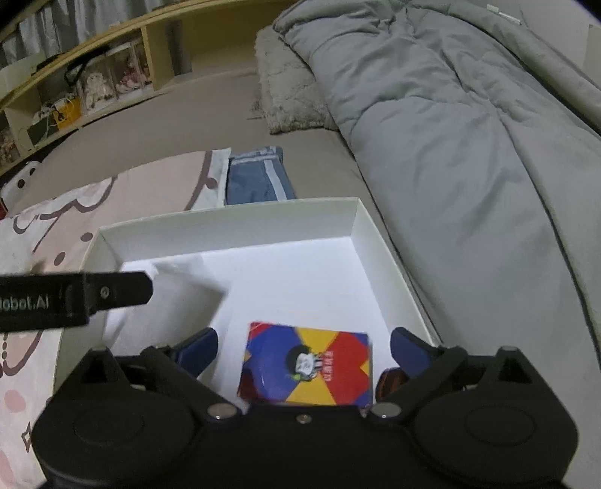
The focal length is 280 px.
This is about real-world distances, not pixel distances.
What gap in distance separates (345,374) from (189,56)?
118.0 cm

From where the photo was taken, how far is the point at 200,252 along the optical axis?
10.54 inches

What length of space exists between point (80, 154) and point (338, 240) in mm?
699

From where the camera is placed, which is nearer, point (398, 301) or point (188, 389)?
point (188, 389)

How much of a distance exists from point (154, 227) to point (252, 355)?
153mm

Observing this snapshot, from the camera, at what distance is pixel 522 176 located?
7.14 inches

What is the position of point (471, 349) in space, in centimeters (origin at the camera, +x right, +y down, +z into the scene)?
(12.1, 6.5, 17.3)

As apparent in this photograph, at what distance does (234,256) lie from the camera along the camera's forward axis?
0.27 m

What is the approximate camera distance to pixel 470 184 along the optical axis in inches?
8.33

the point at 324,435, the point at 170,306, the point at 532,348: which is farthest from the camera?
the point at 170,306

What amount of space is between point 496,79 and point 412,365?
380 millimetres

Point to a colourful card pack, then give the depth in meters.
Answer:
[308, 367], 0.179 meters

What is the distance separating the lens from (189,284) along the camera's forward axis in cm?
24.4

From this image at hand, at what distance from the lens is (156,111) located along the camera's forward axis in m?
0.60

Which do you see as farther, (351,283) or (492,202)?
(351,283)

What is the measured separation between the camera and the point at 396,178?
27.2cm

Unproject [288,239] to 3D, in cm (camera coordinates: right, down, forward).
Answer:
(-1.9, -2.2, 28.0)

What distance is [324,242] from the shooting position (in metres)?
0.28
